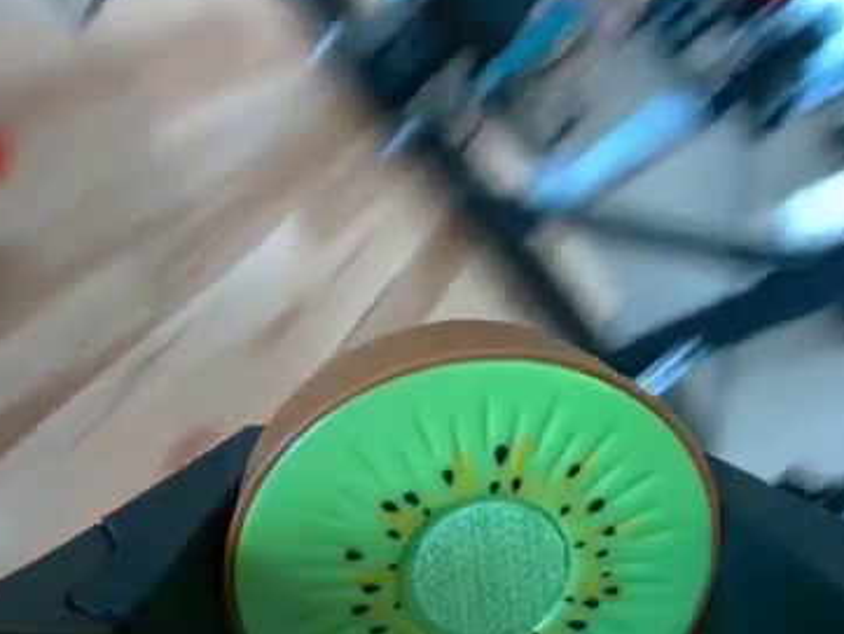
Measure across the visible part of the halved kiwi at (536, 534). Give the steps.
Real size ≈ 5.0 cm
Edge pixels: (232, 534), (716, 534)
Apparent size = 716 - 232 = 484 px
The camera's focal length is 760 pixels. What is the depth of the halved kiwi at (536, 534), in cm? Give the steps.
Depth = focal length * real size / apparent size = 760 * 5.0 / 484 = 7.9 cm
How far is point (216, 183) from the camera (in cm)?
52.2
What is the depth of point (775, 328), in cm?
66.2
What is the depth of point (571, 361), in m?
0.08
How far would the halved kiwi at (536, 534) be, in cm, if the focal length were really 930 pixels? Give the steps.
Depth = focal length * real size / apparent size = 930 * 5.0 / 484 = 9.6 cm
